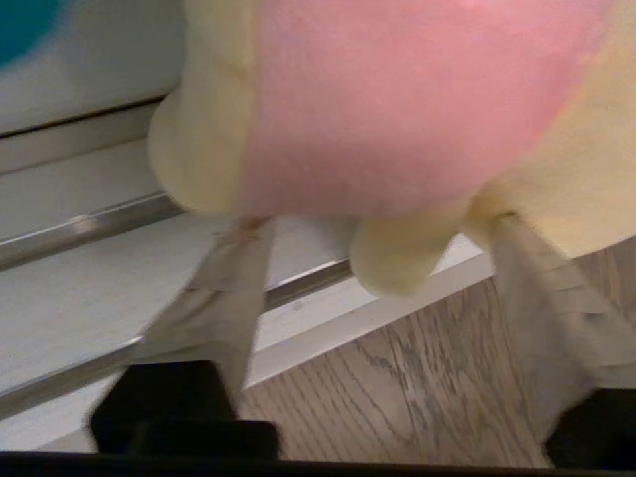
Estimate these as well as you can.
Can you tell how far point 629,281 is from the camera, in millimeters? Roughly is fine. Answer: 311
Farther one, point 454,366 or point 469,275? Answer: point 454,366
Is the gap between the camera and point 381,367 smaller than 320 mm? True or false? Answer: True.
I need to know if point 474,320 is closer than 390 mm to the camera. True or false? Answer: True.
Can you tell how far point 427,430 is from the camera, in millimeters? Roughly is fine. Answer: 255
